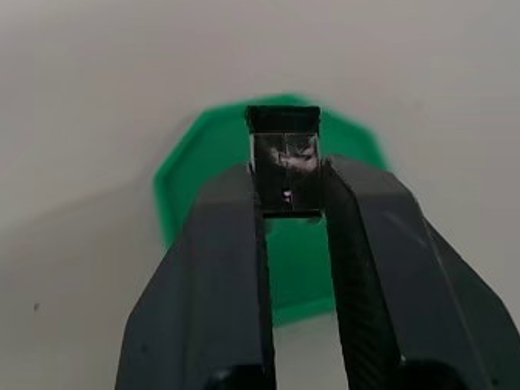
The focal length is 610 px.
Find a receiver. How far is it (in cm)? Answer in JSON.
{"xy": [285, 160], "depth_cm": 9.9}
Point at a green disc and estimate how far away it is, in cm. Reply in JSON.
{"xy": [186, 167], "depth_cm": 12.0}
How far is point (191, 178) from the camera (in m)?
0.119
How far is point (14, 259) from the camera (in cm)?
11.5
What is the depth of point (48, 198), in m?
0.122
